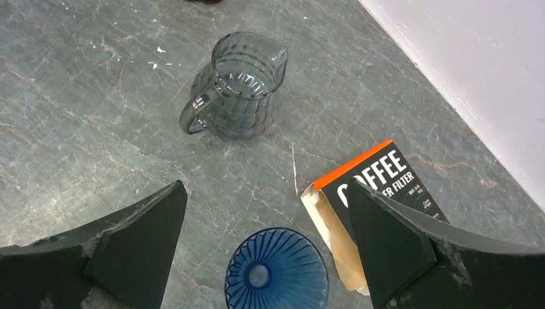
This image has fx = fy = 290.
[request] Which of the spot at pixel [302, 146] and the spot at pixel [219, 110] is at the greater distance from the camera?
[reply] the spot at pixel [302, 146]
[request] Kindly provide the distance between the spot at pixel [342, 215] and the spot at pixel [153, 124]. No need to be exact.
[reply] 240 mm
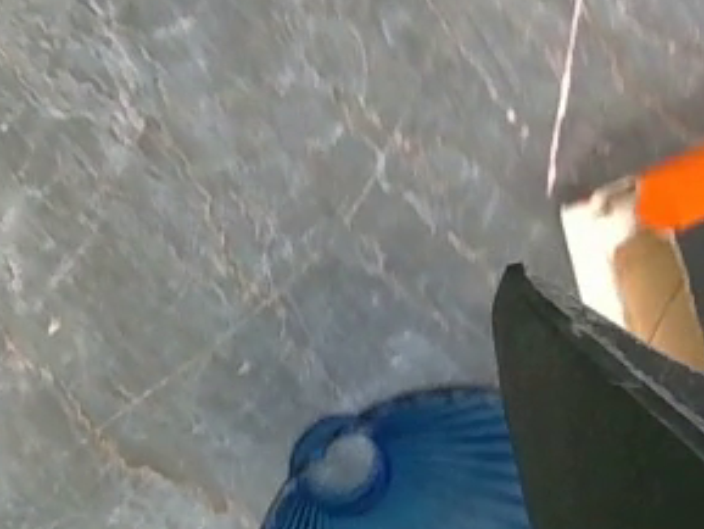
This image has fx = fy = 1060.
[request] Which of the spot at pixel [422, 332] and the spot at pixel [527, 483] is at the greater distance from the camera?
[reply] the spot at pixel [422, 332]
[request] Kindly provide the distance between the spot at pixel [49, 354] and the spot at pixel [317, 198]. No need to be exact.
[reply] 89 mm
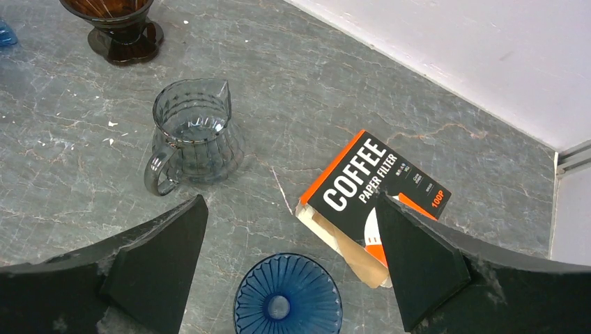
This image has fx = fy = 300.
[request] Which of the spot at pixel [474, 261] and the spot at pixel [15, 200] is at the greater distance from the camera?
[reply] the spot at pixel [15, 200]
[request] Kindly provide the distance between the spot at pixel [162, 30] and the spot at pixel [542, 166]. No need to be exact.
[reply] 636 mm
